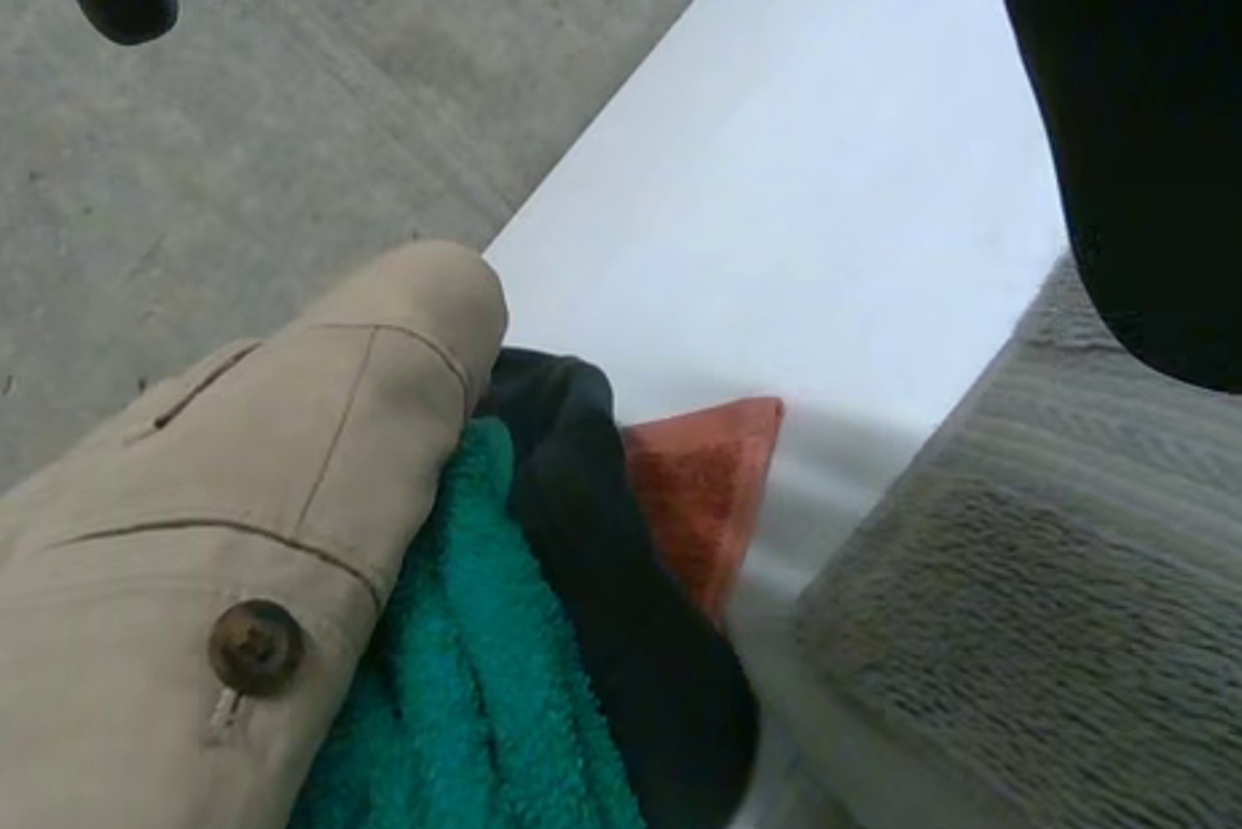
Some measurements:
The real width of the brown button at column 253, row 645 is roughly 16 mm.
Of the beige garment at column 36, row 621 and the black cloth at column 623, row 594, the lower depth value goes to the beige garment.
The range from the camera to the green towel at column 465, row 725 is 192 mm.
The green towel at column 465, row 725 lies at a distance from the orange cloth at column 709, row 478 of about 121 mm.
